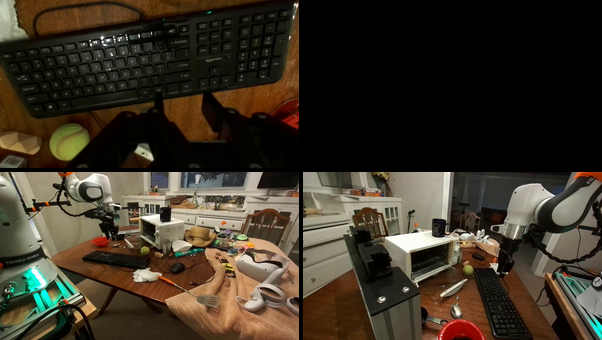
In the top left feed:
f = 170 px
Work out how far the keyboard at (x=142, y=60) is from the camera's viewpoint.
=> It's 26.8 cm away.
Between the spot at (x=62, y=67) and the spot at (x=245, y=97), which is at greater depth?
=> The spot at (x=245, y=97) is deeper.
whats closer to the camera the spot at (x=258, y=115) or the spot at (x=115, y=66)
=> The spot at (x=258, y=115) is in front.
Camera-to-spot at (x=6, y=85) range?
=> It's 29.4 cm away.
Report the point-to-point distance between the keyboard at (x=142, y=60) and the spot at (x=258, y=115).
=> It comes to 18.3 cm.
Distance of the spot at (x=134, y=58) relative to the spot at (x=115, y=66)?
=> Roughly 3.4 cm.
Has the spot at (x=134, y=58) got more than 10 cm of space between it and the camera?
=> yes
